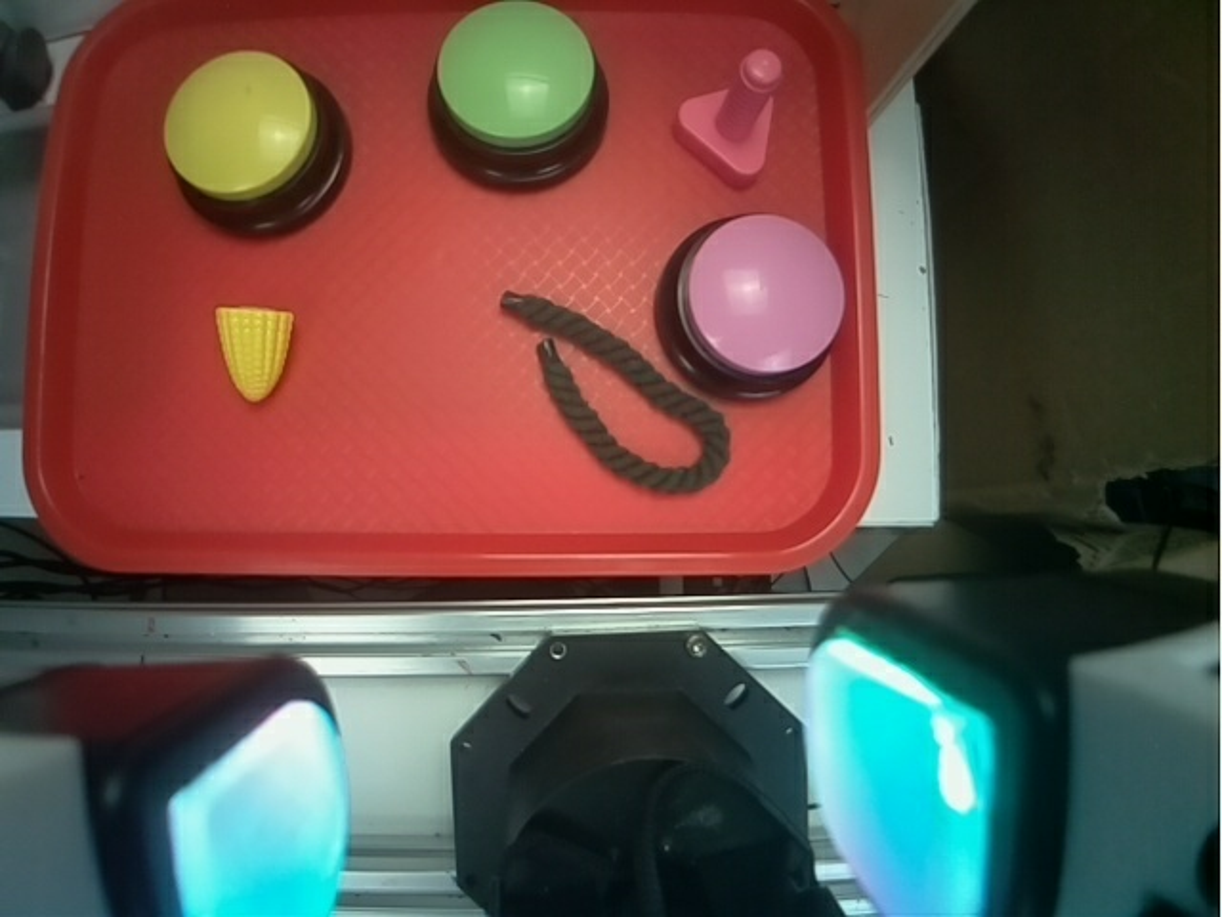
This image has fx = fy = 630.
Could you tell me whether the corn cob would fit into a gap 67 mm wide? Yes.
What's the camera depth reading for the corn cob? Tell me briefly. I'd say 284 mm.
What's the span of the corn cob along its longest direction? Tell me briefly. Somewhere around 43 mm.
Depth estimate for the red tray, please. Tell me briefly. Depth: 303 mm.
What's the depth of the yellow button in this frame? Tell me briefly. About 270 mm.
